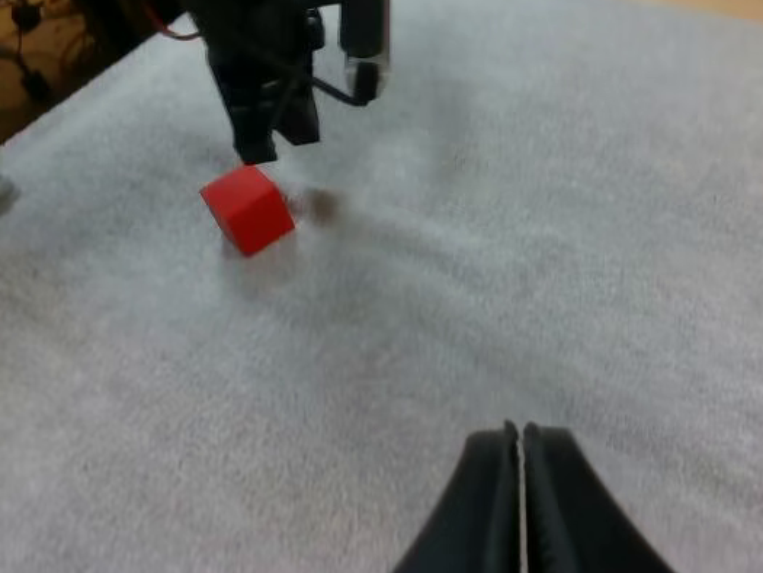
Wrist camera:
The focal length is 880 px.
**Question:** Looking at the red cube near 247,205, how wide is it?
**Answer:** It's about 0.042m across.

